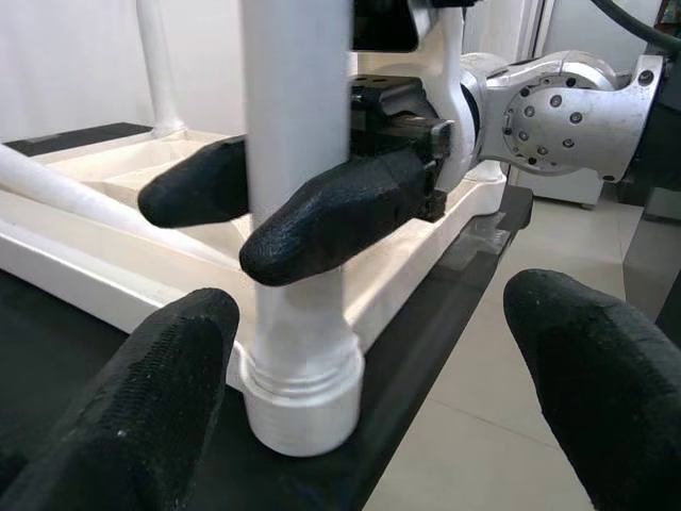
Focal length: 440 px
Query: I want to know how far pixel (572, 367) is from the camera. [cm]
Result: The depth is 7.4 centimetres.
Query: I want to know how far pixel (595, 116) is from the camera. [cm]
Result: The depth is 20.2 centimetres.
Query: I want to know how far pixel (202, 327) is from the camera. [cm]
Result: The depth is 8.2 centimetres.
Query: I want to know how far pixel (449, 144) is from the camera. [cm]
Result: The depth is 17.0 centimetres.
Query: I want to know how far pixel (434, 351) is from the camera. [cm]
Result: The depth is 27.9 centimetres.
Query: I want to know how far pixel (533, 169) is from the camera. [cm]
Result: The depth is 23.2 centimetres.
